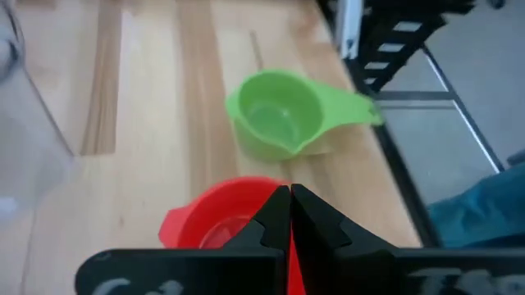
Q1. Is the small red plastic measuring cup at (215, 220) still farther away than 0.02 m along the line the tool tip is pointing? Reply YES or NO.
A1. YES

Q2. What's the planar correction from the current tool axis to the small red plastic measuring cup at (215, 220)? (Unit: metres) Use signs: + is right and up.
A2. [-0.040, -0.038]

